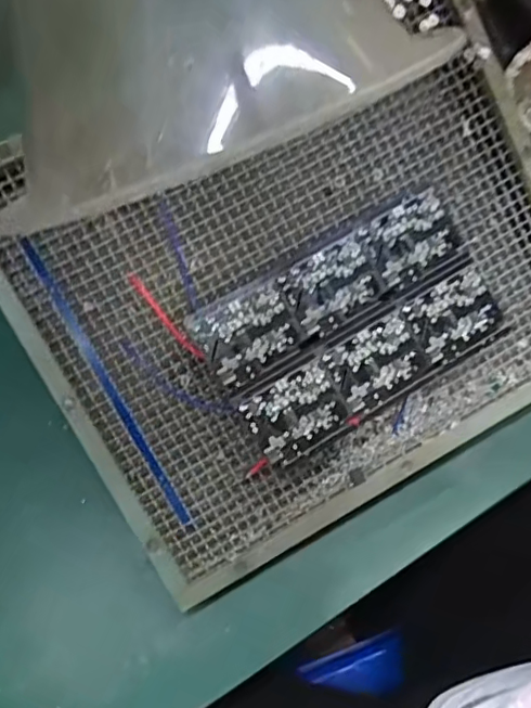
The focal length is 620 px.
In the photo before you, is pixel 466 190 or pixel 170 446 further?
pixel 466 190

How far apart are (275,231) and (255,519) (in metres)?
0.157

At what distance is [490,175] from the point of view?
387mm

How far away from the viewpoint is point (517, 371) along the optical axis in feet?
1.250

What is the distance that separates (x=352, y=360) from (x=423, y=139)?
0.434 ft

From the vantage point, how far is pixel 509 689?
1.206ft

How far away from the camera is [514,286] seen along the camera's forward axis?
38.4cm

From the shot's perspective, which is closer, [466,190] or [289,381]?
[289,381]

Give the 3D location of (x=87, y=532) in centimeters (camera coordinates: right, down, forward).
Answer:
(-10.6, 10.7, 34.6)

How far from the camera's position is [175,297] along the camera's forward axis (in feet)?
1.109

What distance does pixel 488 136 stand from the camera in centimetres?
38.7

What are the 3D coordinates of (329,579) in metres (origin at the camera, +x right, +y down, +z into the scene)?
(0.038, 0.132, 0.343)

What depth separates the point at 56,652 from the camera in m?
0.317

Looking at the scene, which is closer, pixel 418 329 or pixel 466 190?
pixel 418 329

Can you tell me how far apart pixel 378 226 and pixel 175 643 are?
0.840 ft

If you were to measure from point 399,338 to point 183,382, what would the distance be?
11.7 cm

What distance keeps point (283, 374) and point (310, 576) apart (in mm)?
120

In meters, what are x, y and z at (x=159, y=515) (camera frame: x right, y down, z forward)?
(-0.057, 0.087, 0.317)

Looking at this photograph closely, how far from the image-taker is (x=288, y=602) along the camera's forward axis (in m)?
0.339

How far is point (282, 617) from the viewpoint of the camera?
1.102 feet

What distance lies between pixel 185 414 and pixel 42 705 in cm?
18.2
